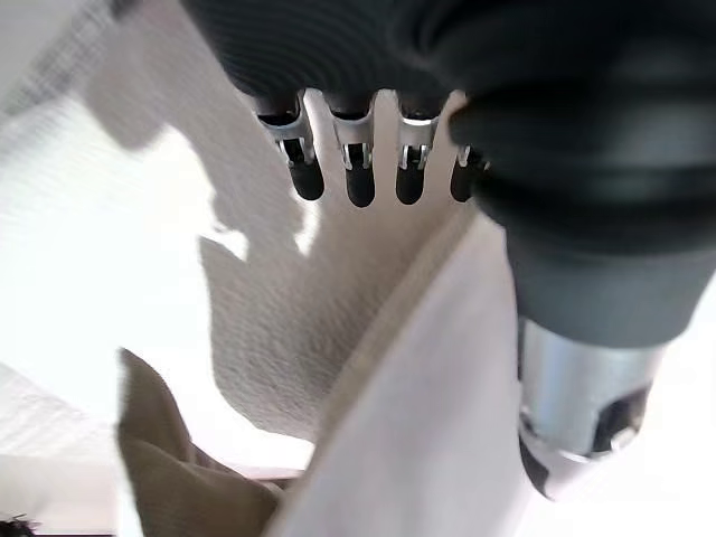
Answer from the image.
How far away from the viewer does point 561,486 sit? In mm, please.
Close to 173 millimetres.
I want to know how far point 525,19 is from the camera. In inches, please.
Somewhere near 2.5 inches.
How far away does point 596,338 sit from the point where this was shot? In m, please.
About 0.090 metres.
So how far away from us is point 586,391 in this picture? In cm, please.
12.7 centimetres from the camera.
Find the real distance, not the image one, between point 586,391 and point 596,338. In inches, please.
My estimate is 1.9 inches.
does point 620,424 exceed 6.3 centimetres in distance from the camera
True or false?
True.
